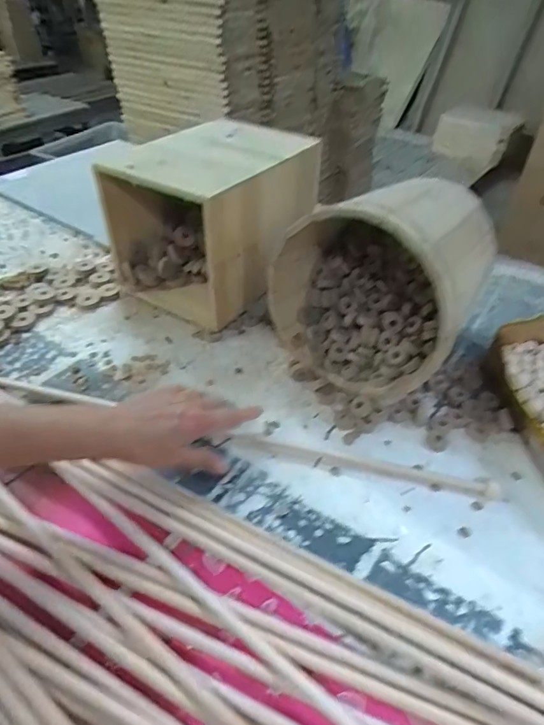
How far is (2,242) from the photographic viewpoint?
0.862 m

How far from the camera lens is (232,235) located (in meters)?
0.576

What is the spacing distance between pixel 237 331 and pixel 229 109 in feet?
2.424

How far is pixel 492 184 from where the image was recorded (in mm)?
2367

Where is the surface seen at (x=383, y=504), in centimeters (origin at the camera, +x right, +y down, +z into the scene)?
(11.4, 14.5, 46.6)

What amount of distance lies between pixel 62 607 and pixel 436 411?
44.2cm

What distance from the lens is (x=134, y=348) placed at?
640 millimetres

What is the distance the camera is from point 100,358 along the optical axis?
62.3 cm

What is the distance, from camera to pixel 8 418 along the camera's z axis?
35.2 centimetres

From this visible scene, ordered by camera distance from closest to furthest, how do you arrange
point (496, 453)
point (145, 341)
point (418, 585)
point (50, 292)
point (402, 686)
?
1. point (402, 686)
2. point (418, 585)
3. point (496, 453)
4. point (145, 341)
5. point (50, 292)

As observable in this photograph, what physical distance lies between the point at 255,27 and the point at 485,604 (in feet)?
4.050

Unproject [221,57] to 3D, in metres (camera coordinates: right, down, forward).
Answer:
(-0.114, -0.694, 1.036)

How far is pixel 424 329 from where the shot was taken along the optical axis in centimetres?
55.4

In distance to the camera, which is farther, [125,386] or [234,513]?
[125,386]

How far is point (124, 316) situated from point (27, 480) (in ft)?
0.936

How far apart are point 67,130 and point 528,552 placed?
2767 millimetres

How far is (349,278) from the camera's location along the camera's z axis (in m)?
0.611

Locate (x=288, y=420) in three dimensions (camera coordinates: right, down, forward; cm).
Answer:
(1.9, 6.9, 54.3)

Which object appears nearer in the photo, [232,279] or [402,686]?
[402,686]

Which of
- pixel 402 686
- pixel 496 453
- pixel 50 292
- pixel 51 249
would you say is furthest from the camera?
pixel 51 249

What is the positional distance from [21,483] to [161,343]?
9.79 inches

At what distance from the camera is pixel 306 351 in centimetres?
59.9

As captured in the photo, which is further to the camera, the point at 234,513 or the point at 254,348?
the point at 254,348
